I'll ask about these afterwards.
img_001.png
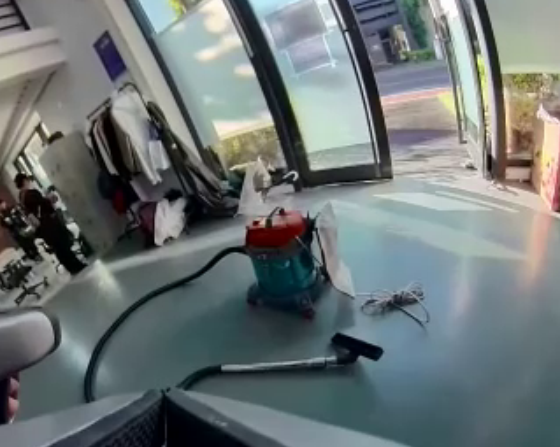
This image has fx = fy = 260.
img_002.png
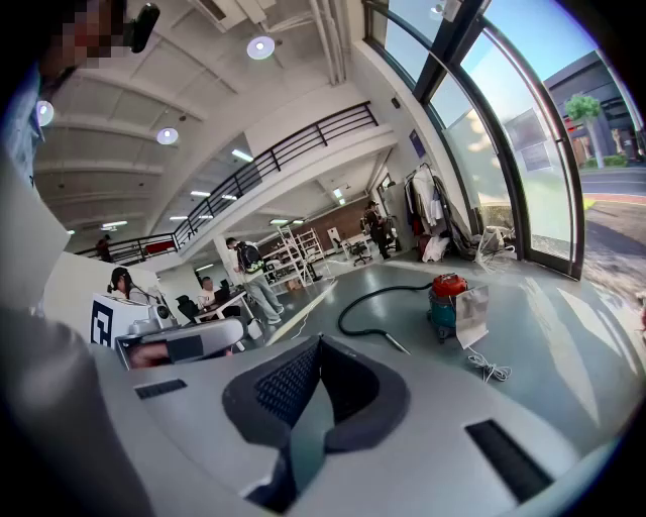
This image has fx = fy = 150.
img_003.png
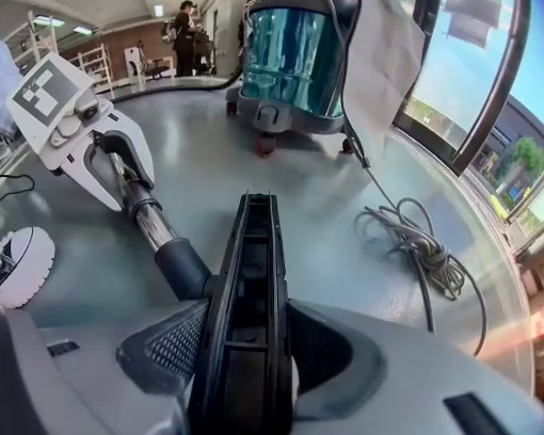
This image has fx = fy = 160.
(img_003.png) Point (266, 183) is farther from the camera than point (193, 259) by 16cm.
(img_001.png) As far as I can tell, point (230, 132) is 263cm from the camera.
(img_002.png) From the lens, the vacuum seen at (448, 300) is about 83cm away.
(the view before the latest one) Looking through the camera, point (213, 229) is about 373cm away.
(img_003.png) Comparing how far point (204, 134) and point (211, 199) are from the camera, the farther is point (204, 134).
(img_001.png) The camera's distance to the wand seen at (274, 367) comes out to 99cm.
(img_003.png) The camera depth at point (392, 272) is 22cm.
